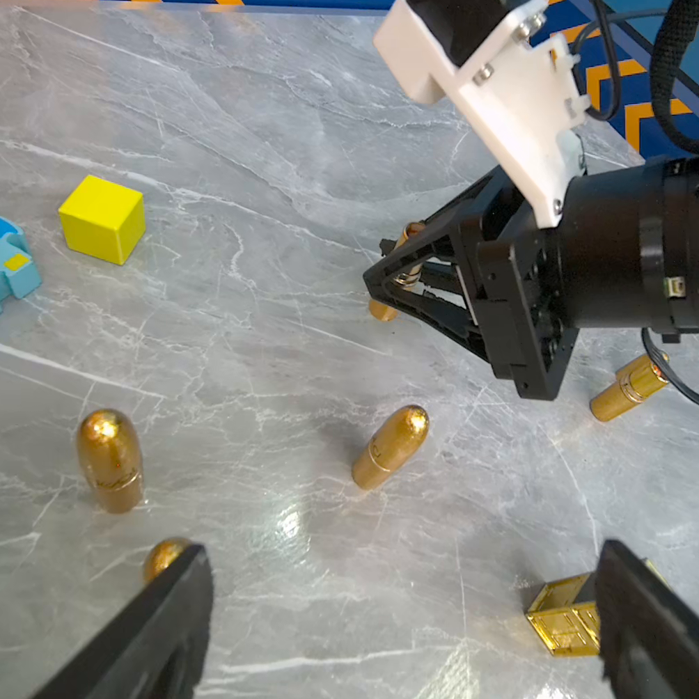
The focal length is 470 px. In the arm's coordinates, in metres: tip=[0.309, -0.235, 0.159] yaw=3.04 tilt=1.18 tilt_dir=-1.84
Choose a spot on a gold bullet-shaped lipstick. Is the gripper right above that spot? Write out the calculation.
Gold bullet-shaped lipstick: pixel (108, 438)
Where the gripper would land: (285, 638)
Gap right in the picture: about -0.077 m
Gap up in the picture: about 0.043 m
Picture right, in the arm's axes = (cos(yaw), sin(yaw)) = (cos(3.04), sin(3.04)) = (-0.995, 0.101)
Picture up, in the arm's axes = (-sin(yaw), cos(yaw)) = (-0.101, -0.995)
Move = gap right * picture right + gap up * picture up = -0.077 * (-0.995, 0.101) + 0.043 * (-0.101, -0.995) = (0.072, -0.051) m
Target = tip + move = (0.309, -0.235) + (0.072, -0.051) = (0.381, -0.286) m
Distance to move = sqrt(0.072^2 + (-0.051)^2) = 0.088 m
Lined up (within 0.02 m)? 0.088 >= 0.02, so no
